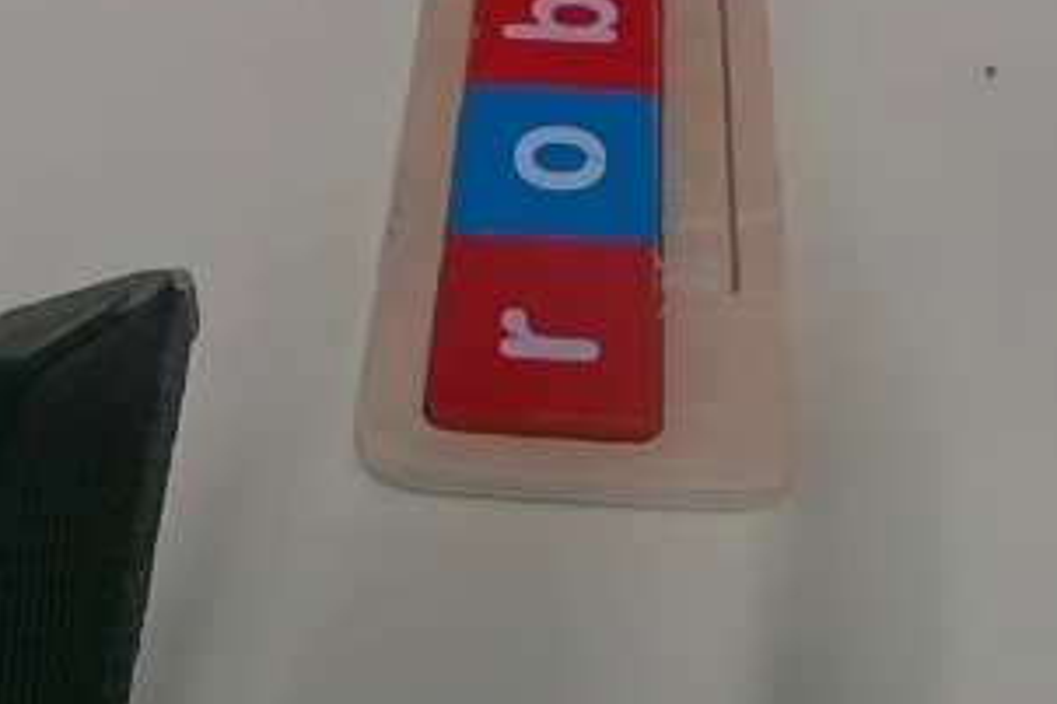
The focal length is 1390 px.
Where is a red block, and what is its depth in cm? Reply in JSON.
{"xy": [544, 327], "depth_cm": 21.2}
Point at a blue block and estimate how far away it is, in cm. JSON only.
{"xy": [554, 162], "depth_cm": 23.3}
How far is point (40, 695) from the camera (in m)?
0.073
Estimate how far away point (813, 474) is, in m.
0.210
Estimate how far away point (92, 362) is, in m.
0.083
